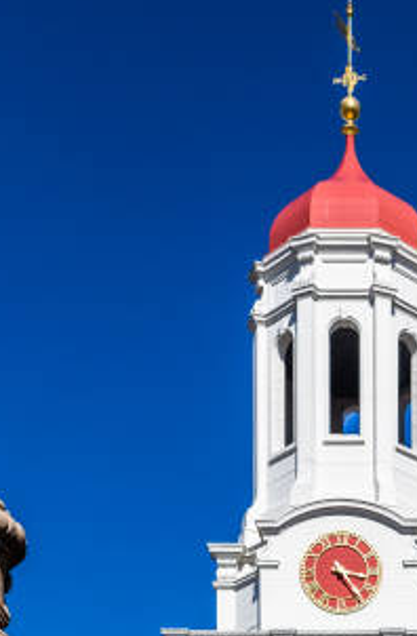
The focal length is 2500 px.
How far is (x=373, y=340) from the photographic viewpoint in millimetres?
61788

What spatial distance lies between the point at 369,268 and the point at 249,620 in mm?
9467

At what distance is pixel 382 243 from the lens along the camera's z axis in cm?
6347

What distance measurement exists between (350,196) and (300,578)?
10.8m

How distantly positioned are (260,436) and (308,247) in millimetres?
5119

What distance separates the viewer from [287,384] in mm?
63466

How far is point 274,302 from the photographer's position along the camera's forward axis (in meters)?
63.8

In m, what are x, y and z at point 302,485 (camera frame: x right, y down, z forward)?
(2.28, 4.08, 60.77)

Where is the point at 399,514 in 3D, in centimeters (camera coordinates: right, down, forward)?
(457, 472, 5966)

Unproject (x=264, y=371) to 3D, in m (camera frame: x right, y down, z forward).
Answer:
(1.41, 1.36, 63.15)

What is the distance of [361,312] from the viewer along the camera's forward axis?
6252 cm

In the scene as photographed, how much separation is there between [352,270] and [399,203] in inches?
135

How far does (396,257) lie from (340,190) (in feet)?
9.14

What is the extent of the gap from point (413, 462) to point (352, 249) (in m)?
5.87

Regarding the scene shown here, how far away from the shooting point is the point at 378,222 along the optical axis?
64373 millimetres

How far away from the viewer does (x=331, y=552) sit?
60055 mm

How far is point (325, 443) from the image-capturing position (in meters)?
61.1

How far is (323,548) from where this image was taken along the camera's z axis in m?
60.1
